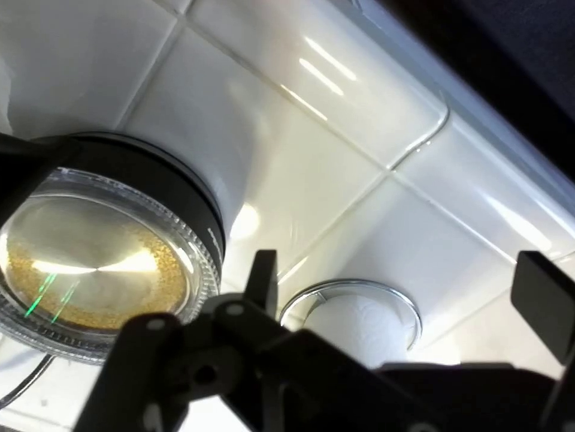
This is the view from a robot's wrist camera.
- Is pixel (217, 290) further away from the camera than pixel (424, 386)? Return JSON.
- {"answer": true}
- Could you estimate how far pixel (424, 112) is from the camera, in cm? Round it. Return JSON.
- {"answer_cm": 26}
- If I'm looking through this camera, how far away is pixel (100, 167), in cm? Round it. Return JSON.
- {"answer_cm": 25}
